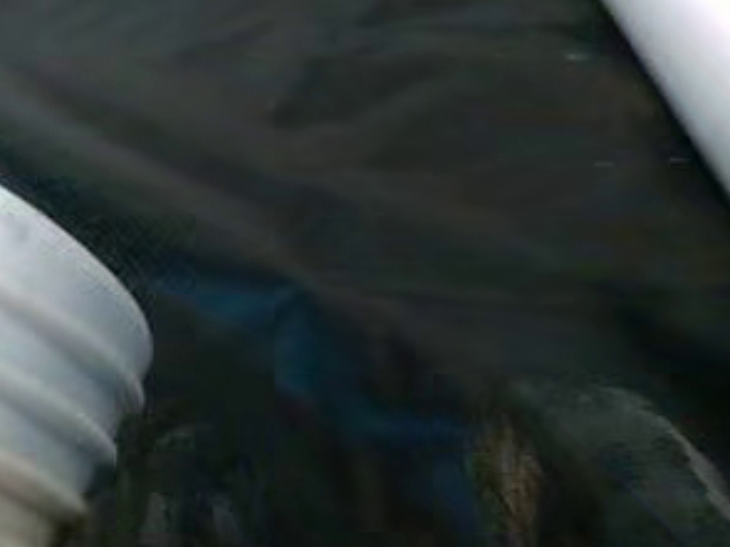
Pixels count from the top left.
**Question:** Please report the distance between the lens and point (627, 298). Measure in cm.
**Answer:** Roughly 14.6 centimetres from the viewpoint.

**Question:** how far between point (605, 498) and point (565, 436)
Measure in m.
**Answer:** Roughly 0.009 metres.

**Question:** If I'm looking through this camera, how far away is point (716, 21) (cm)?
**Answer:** The camera is 16.5 centimetres from point (716, 21).

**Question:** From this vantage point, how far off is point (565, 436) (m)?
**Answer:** Around 0.078 metres.

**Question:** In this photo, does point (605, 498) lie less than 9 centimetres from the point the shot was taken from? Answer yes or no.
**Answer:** yes

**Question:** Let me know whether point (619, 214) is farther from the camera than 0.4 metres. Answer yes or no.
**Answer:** no

